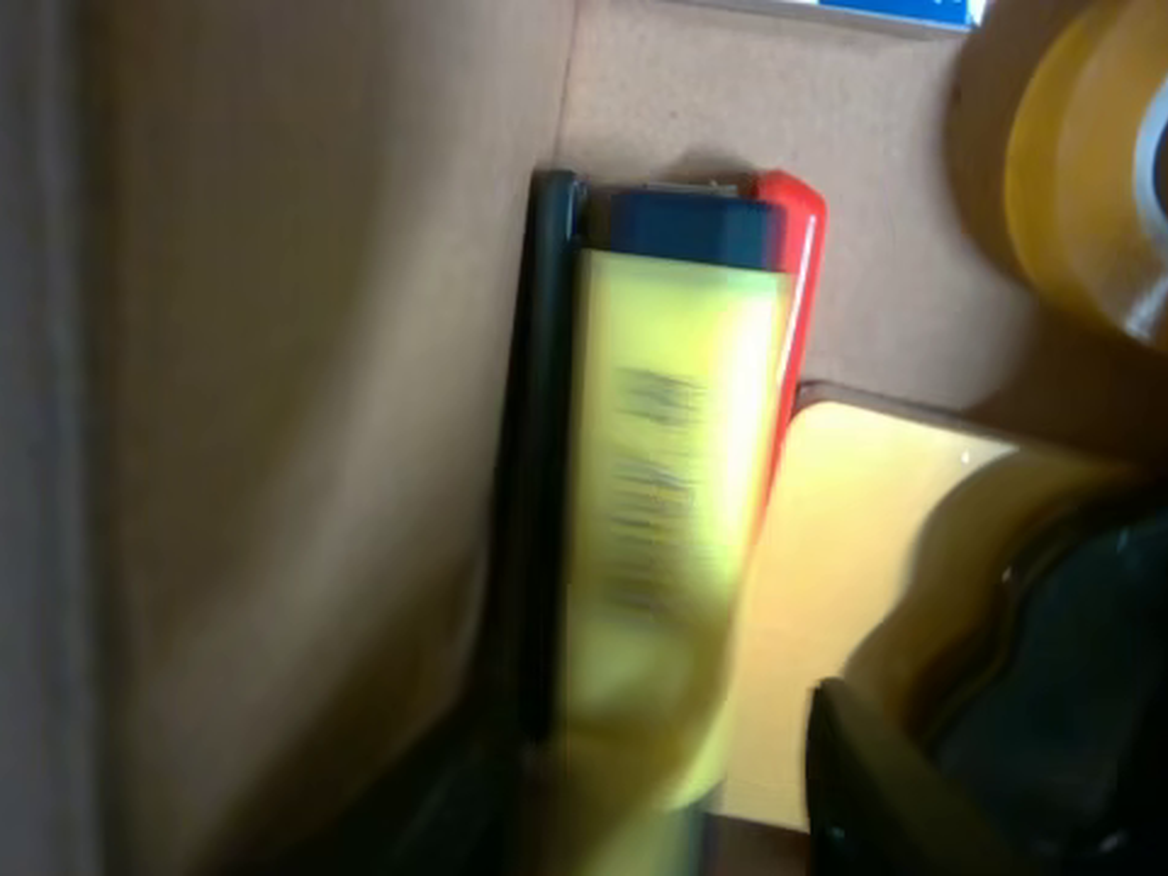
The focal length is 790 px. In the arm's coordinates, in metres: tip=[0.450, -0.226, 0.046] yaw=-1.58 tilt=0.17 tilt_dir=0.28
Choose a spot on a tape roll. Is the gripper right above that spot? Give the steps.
Tape roll: at (1084, 74)
Going straight down, the gripper lands at: (648, 718)
Gap right in the image ≈ 0.059 m
Gap up in the image ≈ 0.078 m
Image right, in the arm's axes = (cos(yaw), sin(yaw)) = (cos(-1.58), sin(-1.58)) = (-0.009, -1.000)
Image up, in the arm's axes = (-sin(yaw), cos(yaw)) = (1.000, -0.009)
Move = gap right × image right + gap up × image up = 0.059 × (-0.009, -1.000) + 0.078 × (1.000, -0.009) = (0.077, -0.060) m
Goal = tip + move = (0.450, -0.226) + (0.077, -0.060) = (0.527, -0.286) m
Distance to move = √(0.077² + (-0.060)²) = 0.098 m
Lined up (within 0.02 m)? 0.098 ≥ 0.02, so no
